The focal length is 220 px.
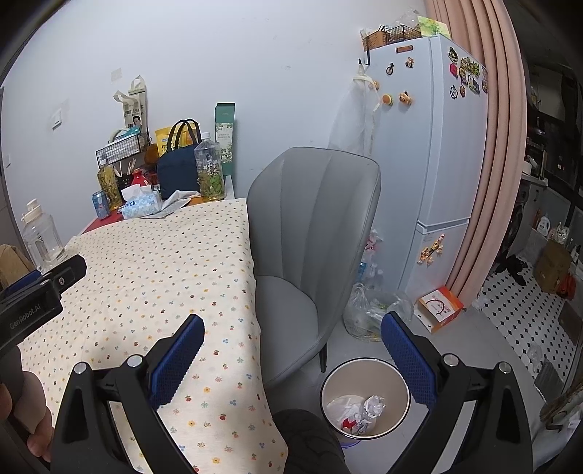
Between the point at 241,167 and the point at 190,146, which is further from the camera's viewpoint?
the point at 241,167

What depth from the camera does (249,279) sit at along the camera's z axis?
39.4 centimetres

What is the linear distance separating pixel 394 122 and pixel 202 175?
863 mm

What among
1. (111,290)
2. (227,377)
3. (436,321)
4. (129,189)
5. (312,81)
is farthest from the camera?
(436,321)

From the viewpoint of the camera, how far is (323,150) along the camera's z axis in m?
0.667

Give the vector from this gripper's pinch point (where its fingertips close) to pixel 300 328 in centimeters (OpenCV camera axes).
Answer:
(2.7, 19.5, 50.7)

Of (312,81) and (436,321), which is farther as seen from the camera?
(436,321)

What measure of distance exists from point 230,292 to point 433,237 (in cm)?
95.2

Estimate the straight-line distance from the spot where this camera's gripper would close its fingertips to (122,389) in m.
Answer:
0.100

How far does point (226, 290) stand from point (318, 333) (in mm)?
363

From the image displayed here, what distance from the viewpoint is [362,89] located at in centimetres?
91.4

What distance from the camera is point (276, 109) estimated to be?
955 millimetres

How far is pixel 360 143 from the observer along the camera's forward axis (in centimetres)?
108.7

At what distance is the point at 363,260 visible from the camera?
1.103m

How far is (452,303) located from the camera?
1.062m

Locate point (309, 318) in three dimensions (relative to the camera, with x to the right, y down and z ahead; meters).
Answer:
(0.055, 0.210, 0.668)

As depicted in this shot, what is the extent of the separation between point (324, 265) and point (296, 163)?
34.3 cm

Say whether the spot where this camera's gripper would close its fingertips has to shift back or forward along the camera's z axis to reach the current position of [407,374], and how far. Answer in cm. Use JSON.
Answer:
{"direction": "back", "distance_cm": 5.4}

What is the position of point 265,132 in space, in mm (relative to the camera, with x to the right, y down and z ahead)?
(-130, -587, 1009)

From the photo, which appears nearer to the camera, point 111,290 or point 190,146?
point 111,290

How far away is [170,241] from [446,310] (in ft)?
4.429

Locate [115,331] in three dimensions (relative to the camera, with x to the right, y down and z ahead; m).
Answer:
(-0.283, 0.130, 0.260)

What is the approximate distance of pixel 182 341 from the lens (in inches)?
3.24

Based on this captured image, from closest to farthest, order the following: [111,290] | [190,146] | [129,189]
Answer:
[111,290] < [129,189] < [190,146]

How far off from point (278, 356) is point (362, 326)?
2.002 ft

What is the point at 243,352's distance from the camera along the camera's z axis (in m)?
0.260

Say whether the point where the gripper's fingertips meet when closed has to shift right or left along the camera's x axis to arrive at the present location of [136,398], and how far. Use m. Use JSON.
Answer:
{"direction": "left", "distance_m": 0.049}
